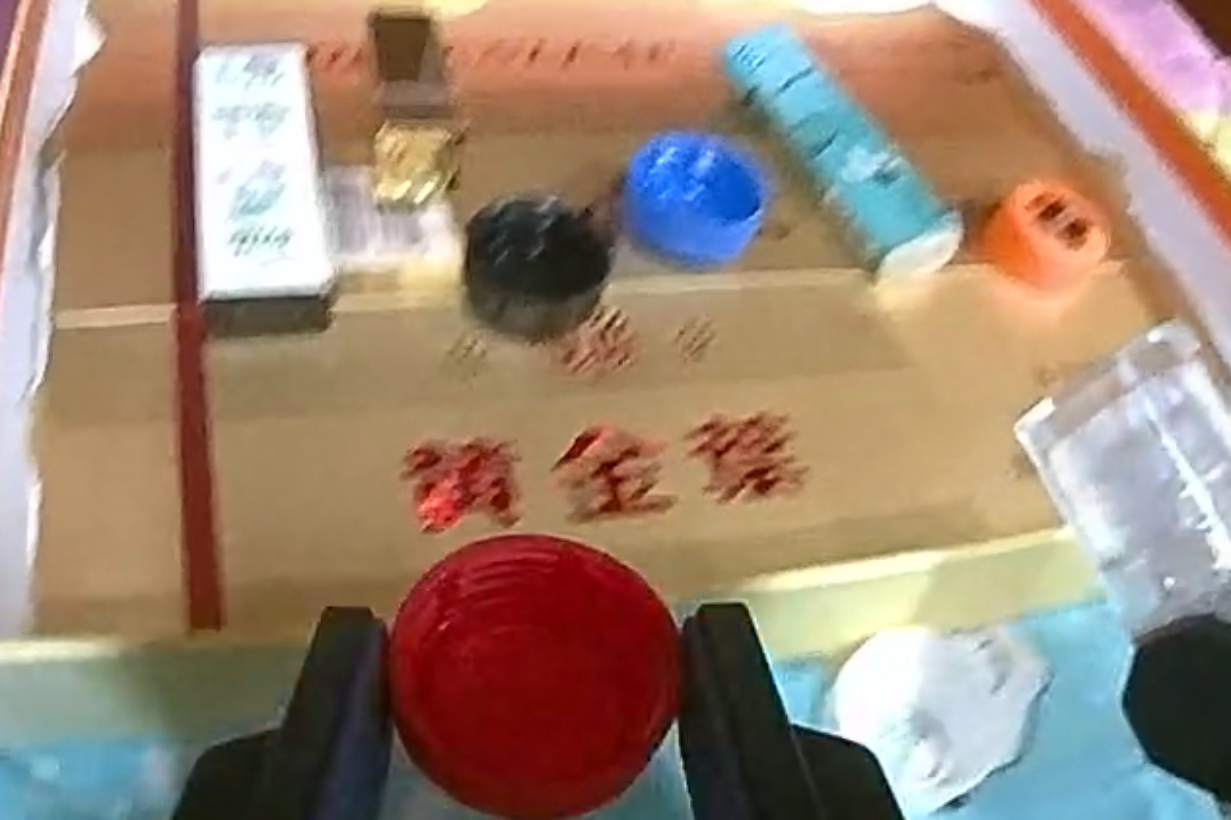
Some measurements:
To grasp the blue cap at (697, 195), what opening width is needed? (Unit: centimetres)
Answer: 3.3 centimetres
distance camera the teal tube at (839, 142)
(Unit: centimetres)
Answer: 28.2 centimetres
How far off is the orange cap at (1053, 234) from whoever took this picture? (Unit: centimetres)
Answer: 27.4 centimetres
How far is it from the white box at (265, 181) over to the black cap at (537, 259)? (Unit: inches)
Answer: 2.3 inches
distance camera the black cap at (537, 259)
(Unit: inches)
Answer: 9.3 inches
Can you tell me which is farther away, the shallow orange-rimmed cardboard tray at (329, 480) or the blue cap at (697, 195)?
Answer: the blue cap
